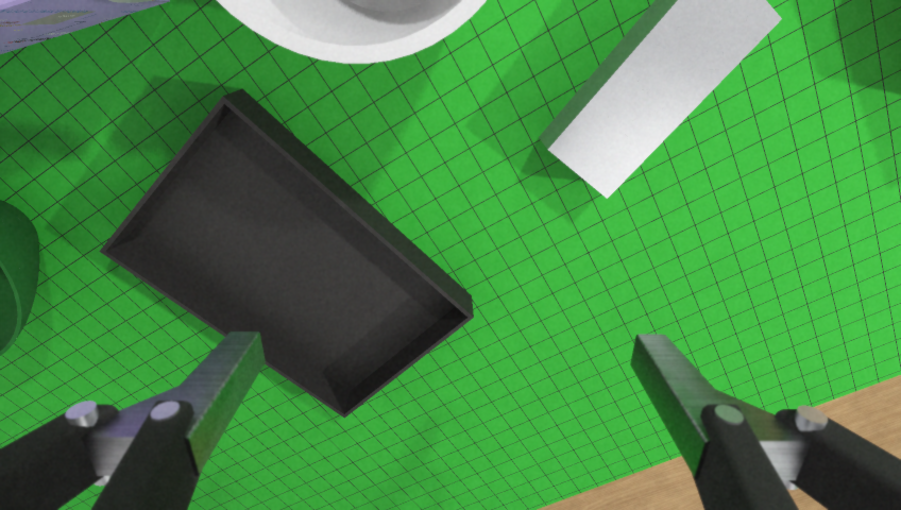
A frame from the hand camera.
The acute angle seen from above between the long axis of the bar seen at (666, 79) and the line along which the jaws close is 53°.
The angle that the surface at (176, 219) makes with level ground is 0°.
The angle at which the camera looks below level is 63°.
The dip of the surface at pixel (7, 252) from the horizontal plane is 70°.
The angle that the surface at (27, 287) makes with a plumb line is 21°.
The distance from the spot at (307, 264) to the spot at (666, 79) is 174 mm.
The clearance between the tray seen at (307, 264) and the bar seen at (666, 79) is 76 mm.
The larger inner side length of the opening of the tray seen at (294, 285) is 136 mm.
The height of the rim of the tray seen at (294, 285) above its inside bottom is 17 mm.
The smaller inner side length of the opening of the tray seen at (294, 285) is 90 mm.
